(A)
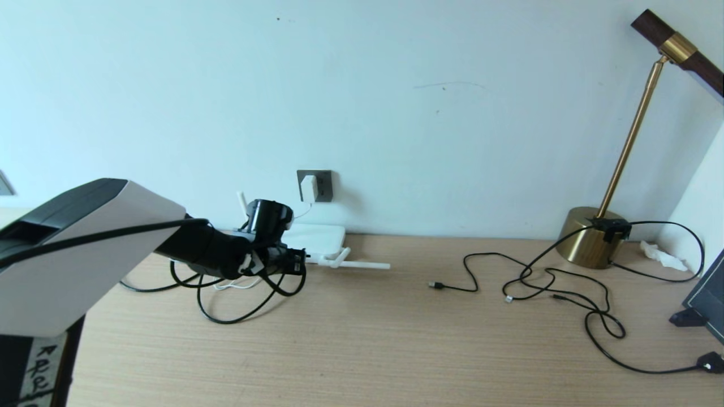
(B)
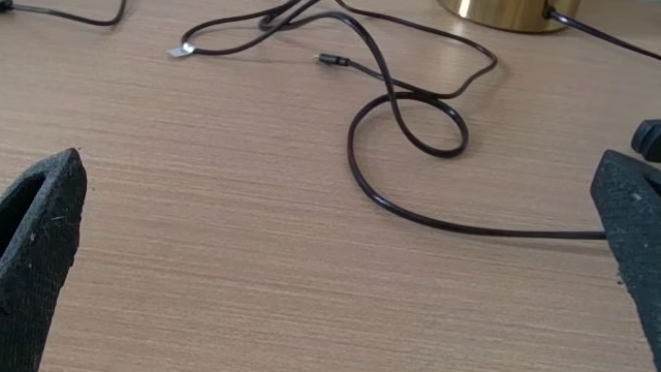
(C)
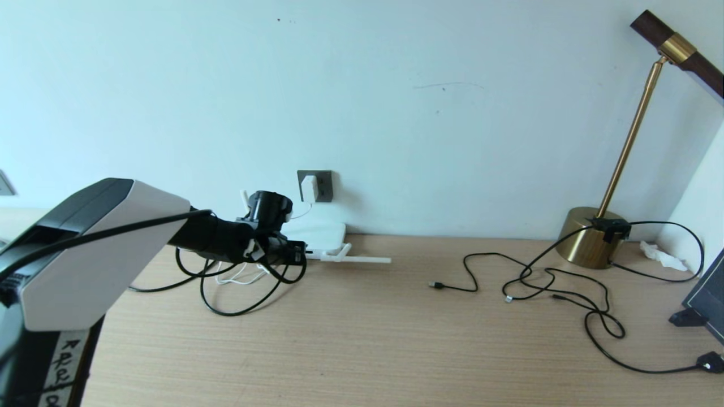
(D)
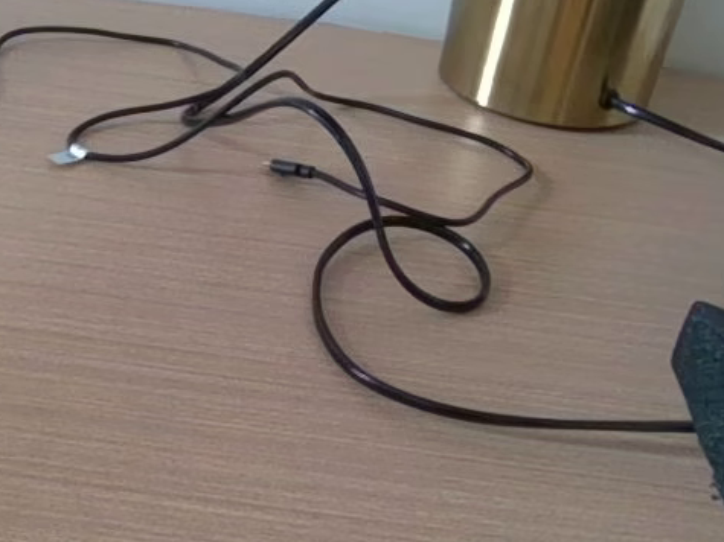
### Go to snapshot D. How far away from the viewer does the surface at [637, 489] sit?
roughly 32.6 cm

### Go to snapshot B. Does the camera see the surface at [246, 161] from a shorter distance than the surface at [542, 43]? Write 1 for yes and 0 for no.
1

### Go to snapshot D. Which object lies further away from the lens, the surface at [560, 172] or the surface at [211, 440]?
the surface at [560, 172]

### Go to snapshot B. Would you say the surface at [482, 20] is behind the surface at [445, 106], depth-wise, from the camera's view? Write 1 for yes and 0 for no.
1

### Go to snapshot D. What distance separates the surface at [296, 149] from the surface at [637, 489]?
roughly 24.0 cm

